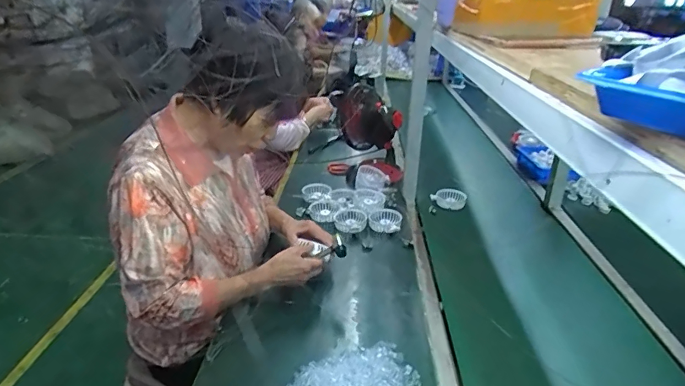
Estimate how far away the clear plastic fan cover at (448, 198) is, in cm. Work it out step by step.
Opposite edges: (429, 195), (466, 201)
True size ≈ 12.1 cm
Size in the image = sqrt((466 - 429)^2 + (201 - 195)^2) = 37 px
Focal length ≈ 440 px
Distance = focal length * true size / size in the image = 440 * 12.1 / 37 = 143.9 cm
